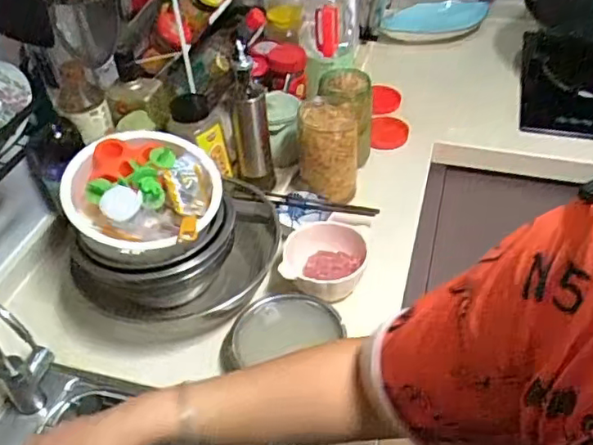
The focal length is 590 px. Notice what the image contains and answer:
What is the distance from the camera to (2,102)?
68.1 centimetres

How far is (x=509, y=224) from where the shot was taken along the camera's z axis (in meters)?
1.226

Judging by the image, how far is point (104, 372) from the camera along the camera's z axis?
2.643 feet

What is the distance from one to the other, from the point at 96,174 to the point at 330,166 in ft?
1.175

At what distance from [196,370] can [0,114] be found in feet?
1.359

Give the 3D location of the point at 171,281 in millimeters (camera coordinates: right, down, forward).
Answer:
(-167, 79, 782)

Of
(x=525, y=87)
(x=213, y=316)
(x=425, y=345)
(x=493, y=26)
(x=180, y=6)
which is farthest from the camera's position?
(x=493, y=26)

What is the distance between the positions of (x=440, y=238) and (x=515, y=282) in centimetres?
95.7

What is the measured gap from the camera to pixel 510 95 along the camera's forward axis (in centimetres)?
139.3

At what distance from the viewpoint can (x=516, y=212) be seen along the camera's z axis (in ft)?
3.976

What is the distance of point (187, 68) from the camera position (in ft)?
3.315

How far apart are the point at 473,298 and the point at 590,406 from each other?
8.8 centimetres

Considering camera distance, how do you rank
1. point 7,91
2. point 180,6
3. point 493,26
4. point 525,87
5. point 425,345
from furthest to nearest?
point 493,26 → point 525,87 → point 180,6 → point 7,91 → point 425,345

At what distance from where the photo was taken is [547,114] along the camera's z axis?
1.222 meters

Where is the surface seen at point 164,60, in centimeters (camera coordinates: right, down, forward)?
(-22.1, -27.1, 98.6)

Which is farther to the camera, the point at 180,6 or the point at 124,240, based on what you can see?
the point at 180,6

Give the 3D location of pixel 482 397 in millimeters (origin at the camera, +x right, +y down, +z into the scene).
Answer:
(116, 109, 366)

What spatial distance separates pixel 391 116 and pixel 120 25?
0.562 metres

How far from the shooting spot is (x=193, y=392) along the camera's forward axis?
1.651ft

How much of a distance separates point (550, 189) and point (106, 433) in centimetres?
98.2

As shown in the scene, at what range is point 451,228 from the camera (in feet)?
4.036

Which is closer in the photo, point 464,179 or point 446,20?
point 464,179

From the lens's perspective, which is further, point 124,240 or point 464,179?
point 464,179
